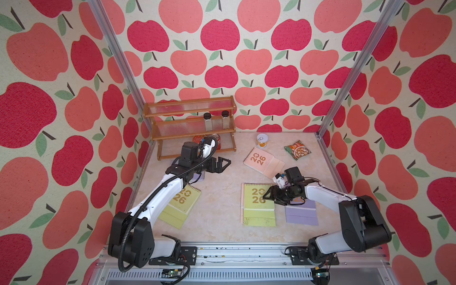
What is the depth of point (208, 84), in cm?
99.5
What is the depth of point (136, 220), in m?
0.421
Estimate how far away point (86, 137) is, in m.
0.668
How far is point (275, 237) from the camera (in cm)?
80.3
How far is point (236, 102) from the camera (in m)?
1.089
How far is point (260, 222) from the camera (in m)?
0.826
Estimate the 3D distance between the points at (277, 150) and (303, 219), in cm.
43.7
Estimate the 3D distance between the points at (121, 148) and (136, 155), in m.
0.153
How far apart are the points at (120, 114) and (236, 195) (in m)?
0.732
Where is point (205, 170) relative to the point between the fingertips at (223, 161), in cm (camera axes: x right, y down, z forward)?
-7.1, 3.1, -8.9
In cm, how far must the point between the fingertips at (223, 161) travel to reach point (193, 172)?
20.2
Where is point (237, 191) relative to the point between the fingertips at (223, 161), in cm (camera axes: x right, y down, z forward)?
7.7, 17.4, 14.0
